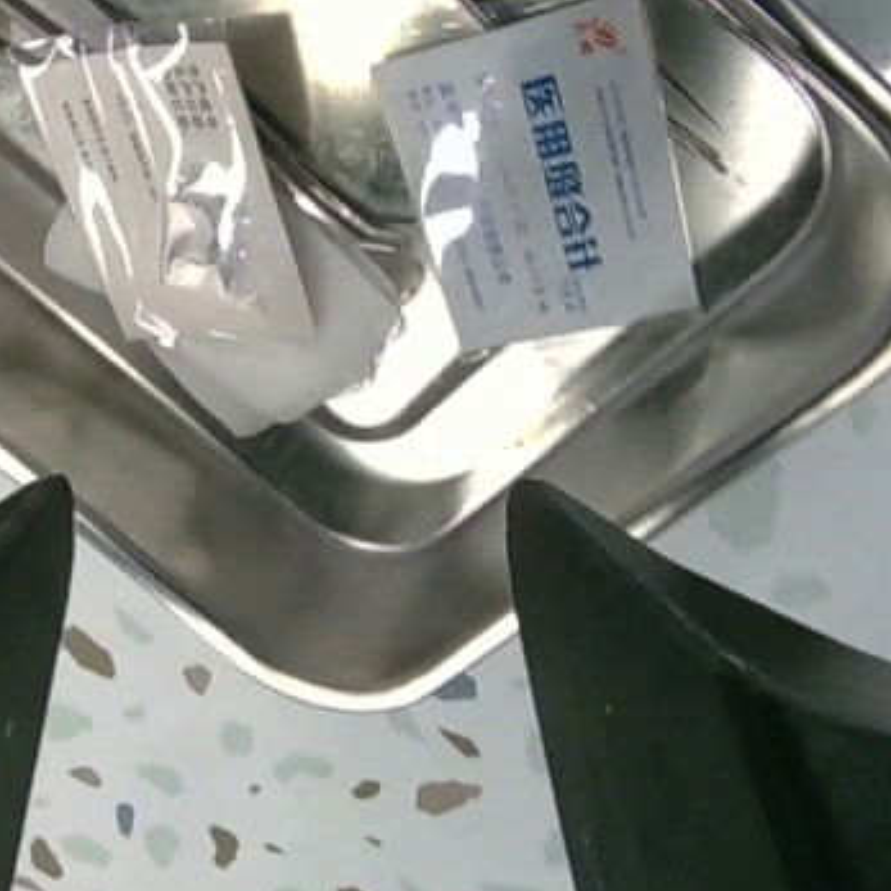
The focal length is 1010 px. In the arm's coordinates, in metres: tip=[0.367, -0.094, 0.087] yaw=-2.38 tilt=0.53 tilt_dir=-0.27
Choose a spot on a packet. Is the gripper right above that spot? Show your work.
Packet: pixel (142, 111)
Spot straight below the gripper: (387, 338)
Offset right in the image ≈ -0.045 m
Offset up in the image ≈ 0.046 m
Image right, in the arm's axes = (cos(yaw), sin(yaw)) = (cos(-2.38), sin(-2.38)) = (-0.724, -0.690)
Image up, in the arm's axes = (-sin(yaw), cos(yaw)) = (0.690, -0.724)
Move = offset right · image right + offset up · image up = -0.045 · (-0.724, -0.690) + 0.046 · (0.690, -0.724) = (0.064, -0.002) m
Target = tip + move = (0.367, -0.094) + (0.064, -0.002) = (0.431, -0.096) m
Distance to move = √(0.064² + (-0.002)²) = 0.064 m
Lined up (within 0.02 m)? 0.064 ≥ 0.02, so no
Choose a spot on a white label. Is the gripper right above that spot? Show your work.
White label: pixel (530, 137)
Spot straight below the gripper: (387, 338)
Offset right in the image ≈ 0.026 m
Offset up in the image ≈ 0.043 m
Image right, in the arm's axes = (cos(yaw), sin(yaw)) = (cos(-2.38), sin(-2.38)) = (-0.724, -0.690)
Image up, in the arm's axes = (-sin(yaw), cos(yaw)) = (0.690, -0.724)
Move = offset right · image right + offset up · image up = 0.026 · (-0.724, -0.690) + 0.043 · (0.690, -0.724) = (0.011, -0.049) m
Target = tip + move = (0.367, -0.094) + (0.011, -0.049) = (0.378, -0.143) m
Distance to move = √(0.011² + (-0.049)²) = 0.050 m
Lined up (within 0.02 m)? 0.050 ≥ 0.02, so no
